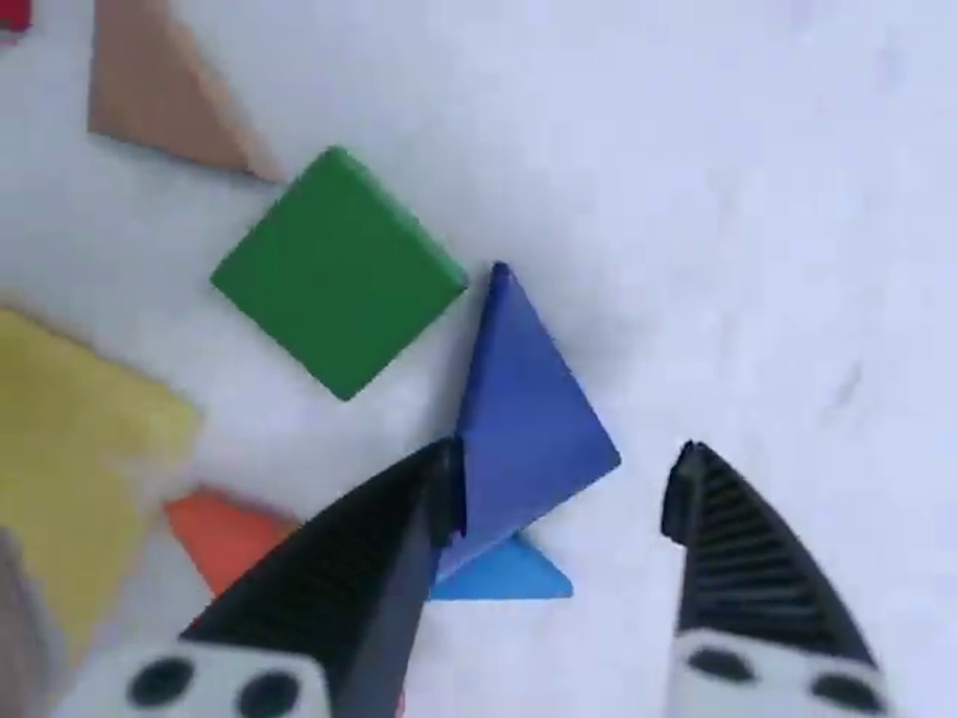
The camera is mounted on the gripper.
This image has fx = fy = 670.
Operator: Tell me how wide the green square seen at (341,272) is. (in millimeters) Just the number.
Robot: 35
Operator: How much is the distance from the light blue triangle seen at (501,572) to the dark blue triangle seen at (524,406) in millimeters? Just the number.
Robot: 42
